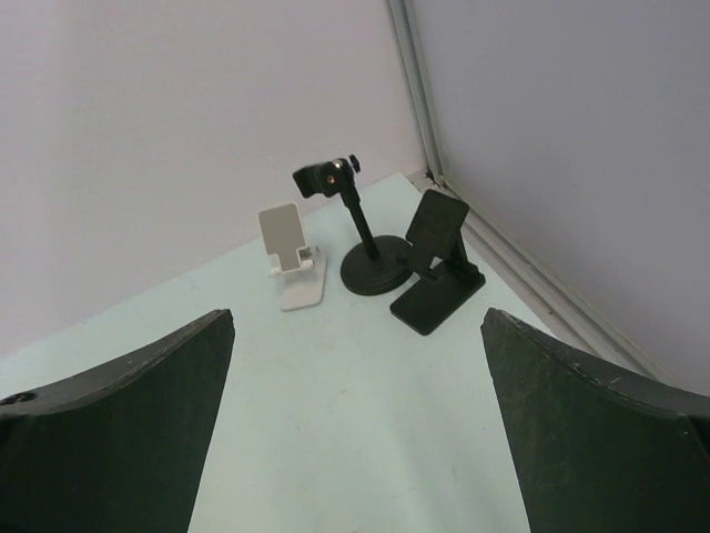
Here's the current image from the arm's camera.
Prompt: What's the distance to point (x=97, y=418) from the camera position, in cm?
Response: 7.4 cm

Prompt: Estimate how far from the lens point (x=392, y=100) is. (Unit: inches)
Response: 28.6 in

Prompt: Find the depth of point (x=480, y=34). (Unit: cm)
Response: 48.9 cm

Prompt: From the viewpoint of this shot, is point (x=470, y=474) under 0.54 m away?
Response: yes

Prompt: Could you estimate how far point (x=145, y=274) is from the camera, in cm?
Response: 76.7 cm

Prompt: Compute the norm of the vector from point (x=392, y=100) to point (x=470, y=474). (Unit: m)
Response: 0.579 m

